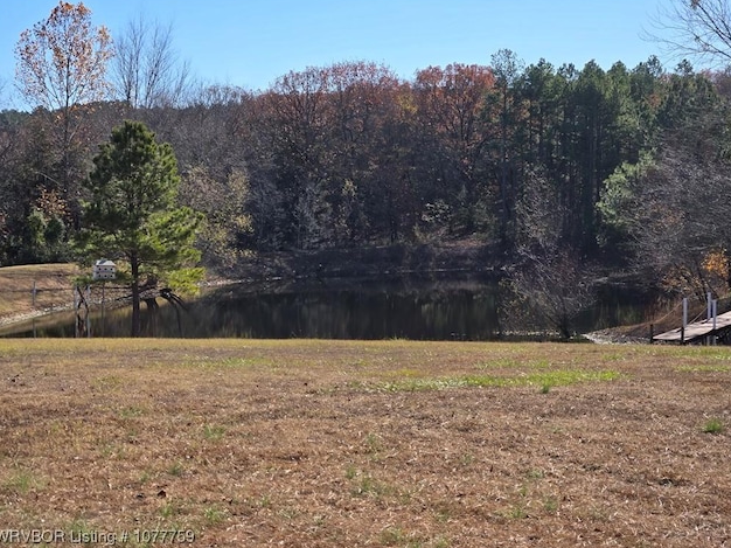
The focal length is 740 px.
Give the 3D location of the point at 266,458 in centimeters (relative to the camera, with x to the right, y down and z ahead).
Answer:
(-92, 172, 694)

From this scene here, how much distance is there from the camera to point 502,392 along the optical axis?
9.81 meters

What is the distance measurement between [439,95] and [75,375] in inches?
2458

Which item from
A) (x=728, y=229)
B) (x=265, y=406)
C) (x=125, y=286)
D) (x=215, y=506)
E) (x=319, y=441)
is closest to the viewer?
(x=215, y=506)

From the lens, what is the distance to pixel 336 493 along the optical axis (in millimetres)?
6039

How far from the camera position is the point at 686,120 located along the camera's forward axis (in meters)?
41.3

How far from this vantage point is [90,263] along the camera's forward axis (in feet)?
95.3

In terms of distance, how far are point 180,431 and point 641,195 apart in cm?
3310

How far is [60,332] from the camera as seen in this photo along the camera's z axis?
32.3 meters

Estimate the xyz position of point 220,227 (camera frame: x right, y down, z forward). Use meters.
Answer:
(-9.61, -3.09, 49.20)

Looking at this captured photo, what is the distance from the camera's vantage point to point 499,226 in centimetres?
6407

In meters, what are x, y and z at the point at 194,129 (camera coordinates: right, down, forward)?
(-13.69, -11.59, 59.54)

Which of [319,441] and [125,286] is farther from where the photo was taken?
[125,286]

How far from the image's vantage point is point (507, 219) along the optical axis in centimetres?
6470

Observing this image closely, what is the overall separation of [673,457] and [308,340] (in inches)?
618

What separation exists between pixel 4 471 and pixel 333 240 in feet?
197

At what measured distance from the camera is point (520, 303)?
35.0 meters

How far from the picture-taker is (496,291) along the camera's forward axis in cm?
4827

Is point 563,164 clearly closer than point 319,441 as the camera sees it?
No

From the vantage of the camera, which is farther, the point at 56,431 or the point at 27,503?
the point at 56,431

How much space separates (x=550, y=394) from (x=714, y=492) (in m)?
3.59

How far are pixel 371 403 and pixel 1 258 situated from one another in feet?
142

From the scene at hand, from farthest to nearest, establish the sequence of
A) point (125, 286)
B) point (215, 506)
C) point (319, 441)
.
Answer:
point (125, 286) → point (319, 441) → point (215, 506)
